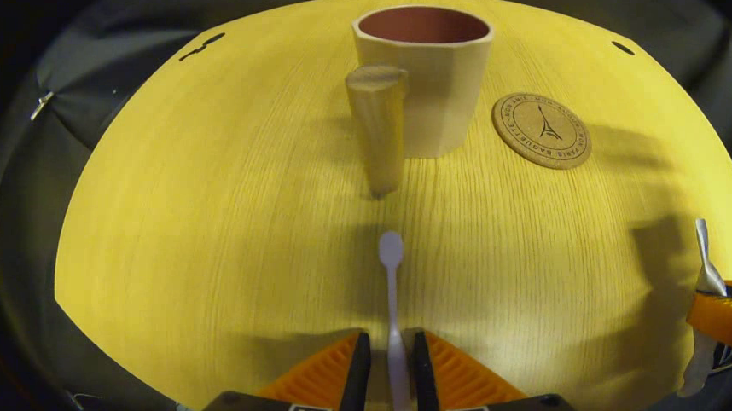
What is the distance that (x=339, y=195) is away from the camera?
0.18 metres

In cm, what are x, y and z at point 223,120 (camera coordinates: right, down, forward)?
(-14.8, -10.0, 24.1)

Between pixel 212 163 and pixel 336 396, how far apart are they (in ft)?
0.73

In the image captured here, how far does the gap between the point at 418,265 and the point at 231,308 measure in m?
0.13

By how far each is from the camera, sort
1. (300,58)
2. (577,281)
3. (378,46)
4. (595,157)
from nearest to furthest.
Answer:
1. (378,46)
2. (577,281)
3. (595,157)
4. (300,58)

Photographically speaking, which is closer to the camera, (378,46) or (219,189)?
(378,46)

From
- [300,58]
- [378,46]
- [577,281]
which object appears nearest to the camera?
[378,46]

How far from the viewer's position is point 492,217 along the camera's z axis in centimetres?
15.8

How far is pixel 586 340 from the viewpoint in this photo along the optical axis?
0.11m

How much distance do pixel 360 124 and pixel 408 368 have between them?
139 mm

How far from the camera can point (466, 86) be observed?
12.5 cm

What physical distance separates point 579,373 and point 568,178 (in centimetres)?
15.8

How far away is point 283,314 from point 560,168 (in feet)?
0.73

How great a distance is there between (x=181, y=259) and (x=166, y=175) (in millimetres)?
111

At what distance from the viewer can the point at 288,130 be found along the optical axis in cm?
21.6

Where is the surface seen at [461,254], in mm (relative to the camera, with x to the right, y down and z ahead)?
(56, 32, 150)

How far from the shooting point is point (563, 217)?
5.86 inches

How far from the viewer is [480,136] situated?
0.610 ft

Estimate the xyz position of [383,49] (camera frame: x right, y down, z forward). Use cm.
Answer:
(0.6, -8.2, 10.7)

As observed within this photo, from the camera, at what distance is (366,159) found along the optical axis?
131mm

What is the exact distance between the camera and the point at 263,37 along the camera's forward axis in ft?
1.08

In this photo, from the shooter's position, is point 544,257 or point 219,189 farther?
point 219,189
